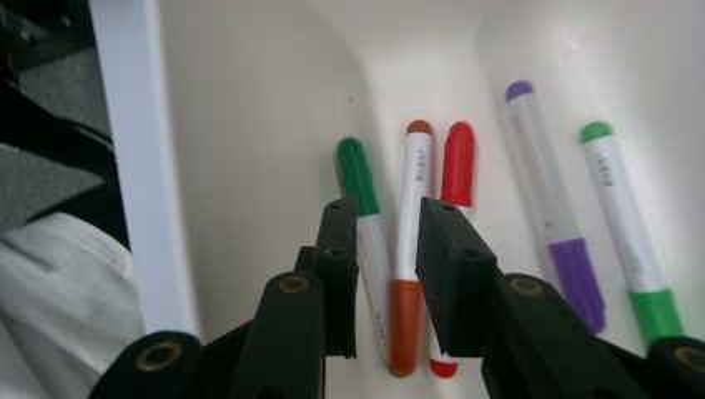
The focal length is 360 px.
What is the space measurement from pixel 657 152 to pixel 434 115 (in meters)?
0.11

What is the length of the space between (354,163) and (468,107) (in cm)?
7.4

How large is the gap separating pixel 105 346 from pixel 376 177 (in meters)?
0.29

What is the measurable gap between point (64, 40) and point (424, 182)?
4.486ft

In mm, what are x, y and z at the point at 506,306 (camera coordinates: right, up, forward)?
(27, -19, 64)

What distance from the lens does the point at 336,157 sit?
207 mm

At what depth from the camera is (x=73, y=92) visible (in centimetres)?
109.2

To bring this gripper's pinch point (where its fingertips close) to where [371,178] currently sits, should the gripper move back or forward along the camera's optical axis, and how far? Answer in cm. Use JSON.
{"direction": "forward", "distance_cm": 9.3}

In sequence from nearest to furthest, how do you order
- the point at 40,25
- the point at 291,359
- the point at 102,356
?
the point at 291,359
the point at 102,356
the point at 40,25

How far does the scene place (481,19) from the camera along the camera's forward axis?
0.20 m

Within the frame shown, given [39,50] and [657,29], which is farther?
[39,50]

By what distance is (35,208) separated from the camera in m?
1.06

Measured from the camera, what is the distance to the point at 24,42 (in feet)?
3.65

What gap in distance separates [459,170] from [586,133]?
0.07m

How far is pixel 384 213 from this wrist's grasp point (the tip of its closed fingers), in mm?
96

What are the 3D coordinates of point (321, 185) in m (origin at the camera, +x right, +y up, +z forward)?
(-0.016, 0.007, 0.188)

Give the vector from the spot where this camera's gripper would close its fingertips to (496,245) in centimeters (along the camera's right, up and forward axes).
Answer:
(6.9, -1.8, 8.2)

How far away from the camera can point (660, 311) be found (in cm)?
17.2

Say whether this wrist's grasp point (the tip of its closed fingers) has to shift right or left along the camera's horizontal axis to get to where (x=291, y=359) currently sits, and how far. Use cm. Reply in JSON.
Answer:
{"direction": "left", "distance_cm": 1.7}

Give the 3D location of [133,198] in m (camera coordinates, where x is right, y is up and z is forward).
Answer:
(-0.149, 0.001, 0.245)

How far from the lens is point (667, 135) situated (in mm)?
174

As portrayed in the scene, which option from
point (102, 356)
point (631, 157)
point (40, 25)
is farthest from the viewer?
point (40, 25)

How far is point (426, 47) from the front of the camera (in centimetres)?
21.0

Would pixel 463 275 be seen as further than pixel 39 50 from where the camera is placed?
No

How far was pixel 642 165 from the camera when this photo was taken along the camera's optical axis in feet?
0.61

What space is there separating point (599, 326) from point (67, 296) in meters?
0.40

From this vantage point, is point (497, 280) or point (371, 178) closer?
point (497, 280)
